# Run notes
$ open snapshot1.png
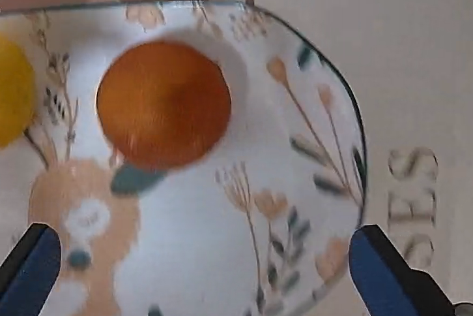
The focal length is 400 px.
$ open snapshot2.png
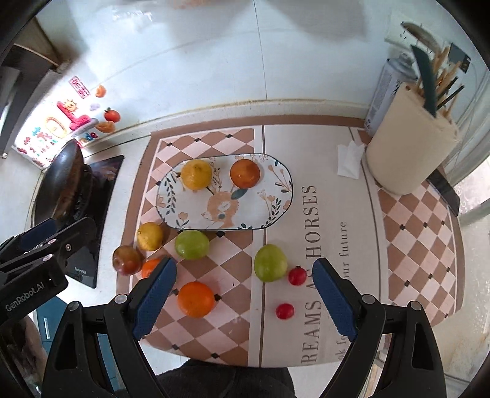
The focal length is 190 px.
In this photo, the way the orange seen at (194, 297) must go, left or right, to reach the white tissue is right.
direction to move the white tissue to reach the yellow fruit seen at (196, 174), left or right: left
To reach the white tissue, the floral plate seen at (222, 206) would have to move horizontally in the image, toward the right.
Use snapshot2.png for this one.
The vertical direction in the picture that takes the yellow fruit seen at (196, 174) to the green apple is down.
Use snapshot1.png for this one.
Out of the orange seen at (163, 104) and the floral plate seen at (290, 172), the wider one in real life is the floral plate.
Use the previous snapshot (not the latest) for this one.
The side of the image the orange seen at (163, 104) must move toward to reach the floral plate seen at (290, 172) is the right.
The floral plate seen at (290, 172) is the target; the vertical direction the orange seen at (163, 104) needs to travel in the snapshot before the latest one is down.
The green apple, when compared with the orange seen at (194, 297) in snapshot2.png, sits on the right.
